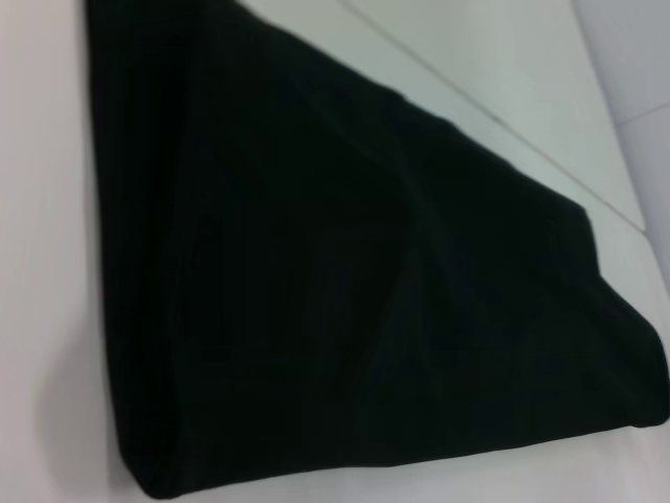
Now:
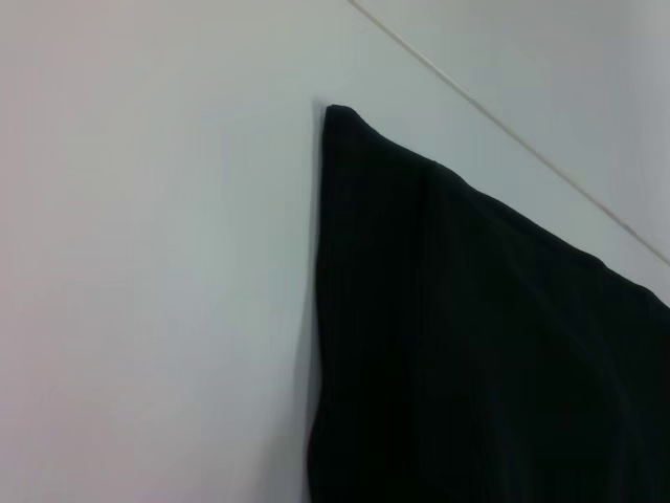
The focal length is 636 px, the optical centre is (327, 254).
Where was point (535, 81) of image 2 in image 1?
out of view
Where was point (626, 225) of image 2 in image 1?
[431, 64]
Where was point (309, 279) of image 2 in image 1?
[87, 96]
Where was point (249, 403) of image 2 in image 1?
[30, 213]
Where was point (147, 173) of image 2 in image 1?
out of view
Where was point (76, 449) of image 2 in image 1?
out of view
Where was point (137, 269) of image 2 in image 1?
out of view
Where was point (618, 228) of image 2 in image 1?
[422, 66]
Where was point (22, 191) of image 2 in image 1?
out of view
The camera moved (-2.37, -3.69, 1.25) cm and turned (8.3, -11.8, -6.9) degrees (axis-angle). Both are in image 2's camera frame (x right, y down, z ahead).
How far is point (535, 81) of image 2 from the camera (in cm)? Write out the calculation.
In image 1: out of view, so can't triangulate
Depth by eye ≈ 42.7 cm
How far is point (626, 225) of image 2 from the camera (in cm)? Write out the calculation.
In image 1: (431, 64)
Lens distortion: small
With the camera's turn undone = (431, 64) rotated by (-8.3, 11.8, 6.9) degrees = (584, 175)
Shift in y = 175 − 225 = -50 px
Pixels from centre = 175 − 254 = -79 px
Depth = (focal length × move down − pixels from centre × move ahead) / shift = (636 × (-3.69) − (-79) × 1.25) / (-50) = (-2346.84 − (-98.75)) / (-50) = -2248.09 / (-50) = 45.0 cm
